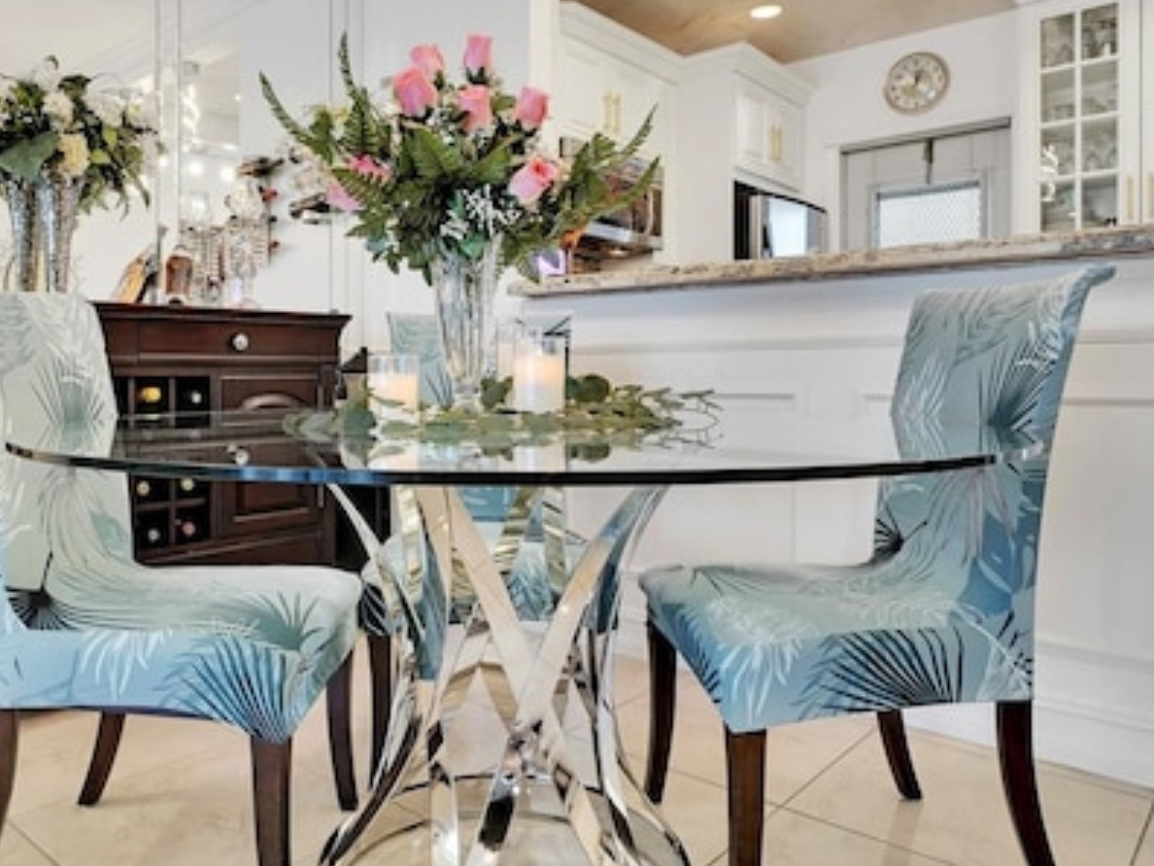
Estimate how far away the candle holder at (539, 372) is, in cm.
150.6
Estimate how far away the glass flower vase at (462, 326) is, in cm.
157.4
